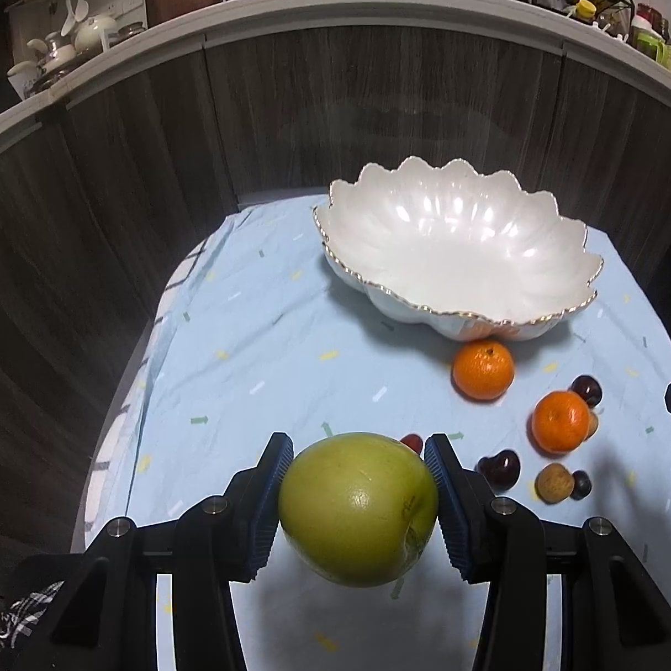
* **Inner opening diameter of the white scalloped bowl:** 0.272 m
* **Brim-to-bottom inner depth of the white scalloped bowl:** 0.064 m
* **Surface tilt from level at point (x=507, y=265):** 6 deg
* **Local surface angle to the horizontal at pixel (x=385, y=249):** 15 deg
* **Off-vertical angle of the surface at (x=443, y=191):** 44 deg
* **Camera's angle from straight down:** 41 deg
